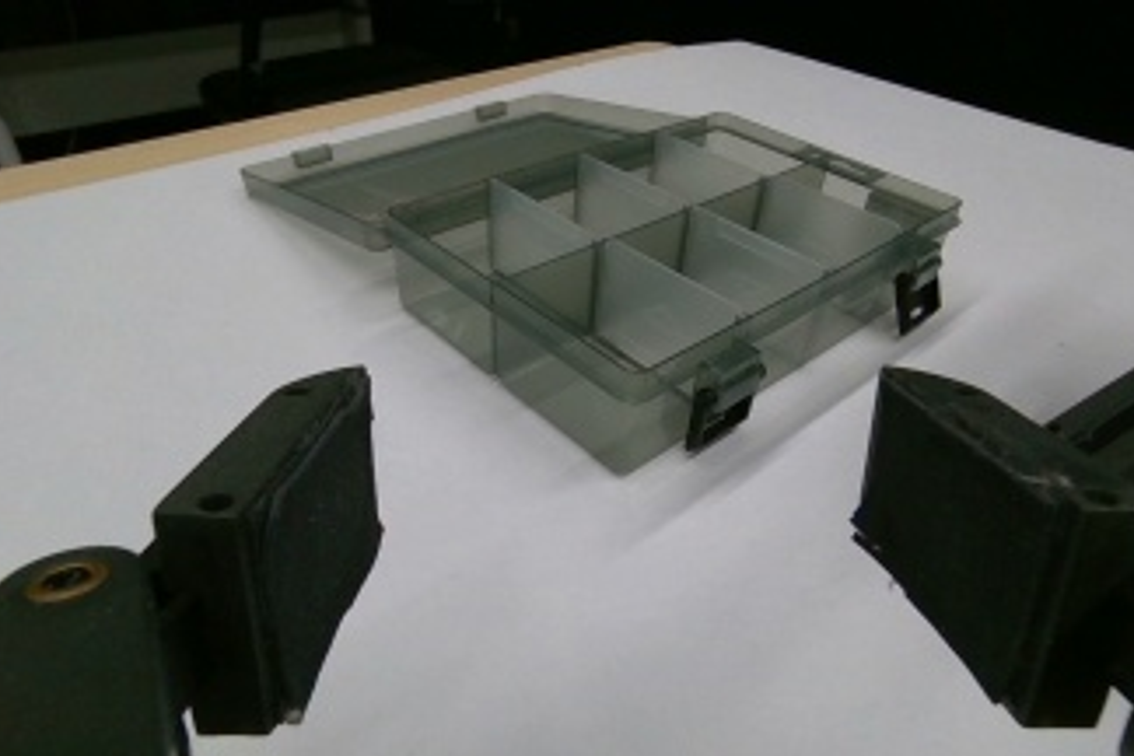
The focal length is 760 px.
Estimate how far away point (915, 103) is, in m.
0.561
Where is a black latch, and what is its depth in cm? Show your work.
Location: (726, 383)
Edge pixels: (699, 450), (742, 343)
Size in pixels = √((742 - 699)² + (450 - 343)²) = 115 px
Real size ≈ 3.7 cm
Depth = focal length × real size / size in pixels = 760 × 3.7 / 115 = 24.5 cm
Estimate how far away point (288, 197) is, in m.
0.347
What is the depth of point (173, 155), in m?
0.446
